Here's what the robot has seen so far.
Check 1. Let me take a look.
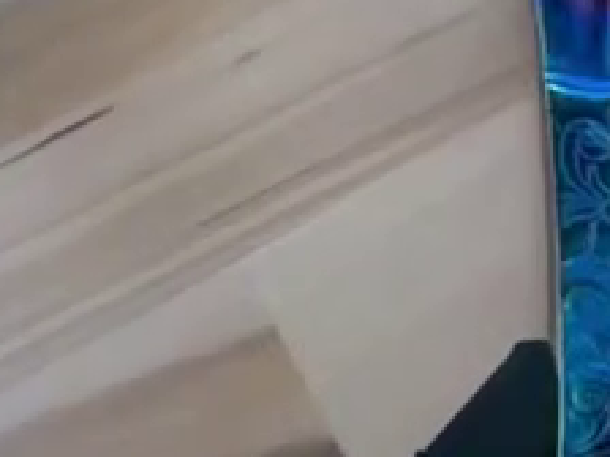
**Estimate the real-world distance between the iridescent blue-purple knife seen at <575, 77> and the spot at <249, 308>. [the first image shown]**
Roughly 5.9 cm.

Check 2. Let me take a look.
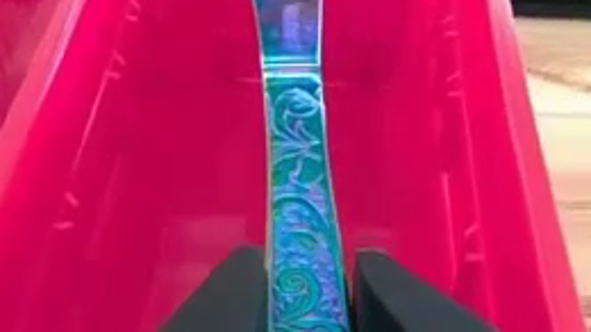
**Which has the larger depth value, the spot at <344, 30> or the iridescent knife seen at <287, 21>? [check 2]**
I'd go with the spot at <344, 30>.

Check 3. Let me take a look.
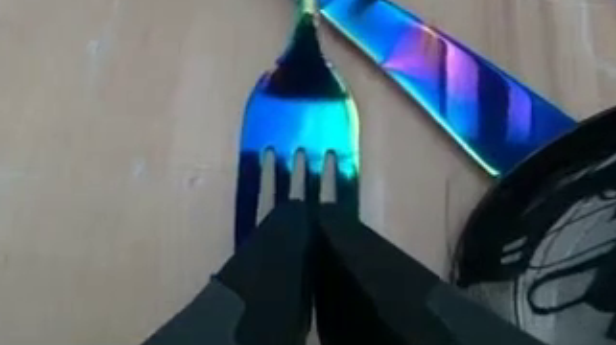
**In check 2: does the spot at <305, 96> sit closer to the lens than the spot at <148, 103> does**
Yes.

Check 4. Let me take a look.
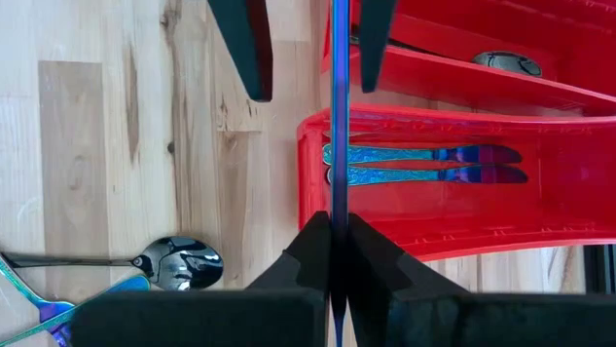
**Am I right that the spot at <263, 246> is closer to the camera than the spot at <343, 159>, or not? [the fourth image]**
No.

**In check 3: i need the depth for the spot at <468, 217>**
Close to 12.5 cm.

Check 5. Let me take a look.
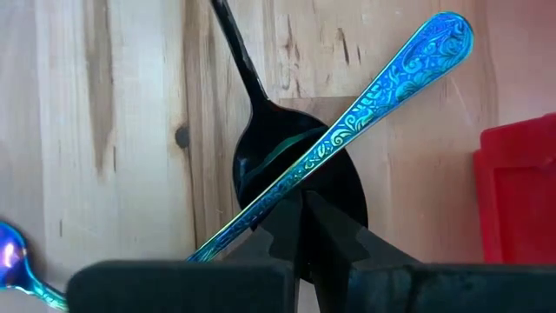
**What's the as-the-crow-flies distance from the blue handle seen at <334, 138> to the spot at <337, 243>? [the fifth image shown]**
Just about 4.6 cm.

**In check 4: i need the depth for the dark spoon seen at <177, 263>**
It's roughly 24.8 cm from the lens.

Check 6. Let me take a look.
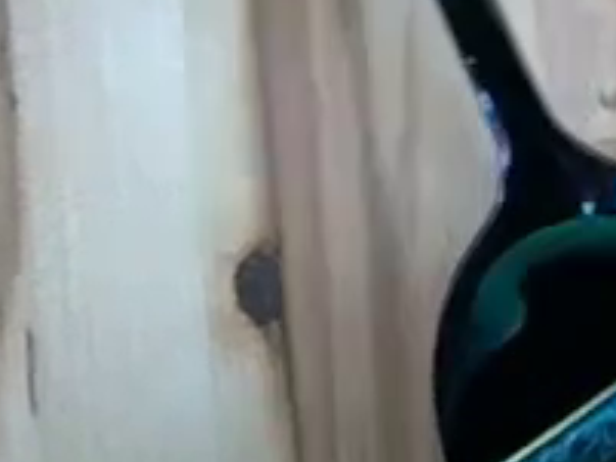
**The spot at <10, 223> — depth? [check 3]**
I'd estimate 12.0 cm.

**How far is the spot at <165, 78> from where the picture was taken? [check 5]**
It's 10.2 cm away.

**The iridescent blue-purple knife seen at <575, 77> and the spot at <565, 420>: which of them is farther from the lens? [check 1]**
The iridescent blue-purple knife seen at <575, 77> lies farther out.

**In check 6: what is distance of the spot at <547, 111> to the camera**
The depth is 10.5 cm.

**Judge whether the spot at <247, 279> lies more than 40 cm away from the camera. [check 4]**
No.

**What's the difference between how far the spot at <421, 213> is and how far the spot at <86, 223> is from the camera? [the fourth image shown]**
by 6.4 cm

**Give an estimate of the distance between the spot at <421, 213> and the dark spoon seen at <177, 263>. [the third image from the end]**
roughly 22.5 cm

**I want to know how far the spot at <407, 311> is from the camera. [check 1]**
Around 12.2 cm.

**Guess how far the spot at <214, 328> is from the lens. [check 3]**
Close to 6.4 cm.

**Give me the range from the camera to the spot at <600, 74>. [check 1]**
That's 12.9 cm.

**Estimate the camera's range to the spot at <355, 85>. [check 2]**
Estimated at 27.5 cm.

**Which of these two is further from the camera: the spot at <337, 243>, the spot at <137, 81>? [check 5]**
The spot at <137, 81> is deeper.

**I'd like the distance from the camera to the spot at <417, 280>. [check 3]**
7.7 cm from the camera.

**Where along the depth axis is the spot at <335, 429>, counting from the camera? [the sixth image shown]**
Estimated at 10.4 cm.

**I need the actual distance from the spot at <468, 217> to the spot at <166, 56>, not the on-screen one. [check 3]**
I get 7.0 cm.

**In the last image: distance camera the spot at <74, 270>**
10.9 cm, roughly.

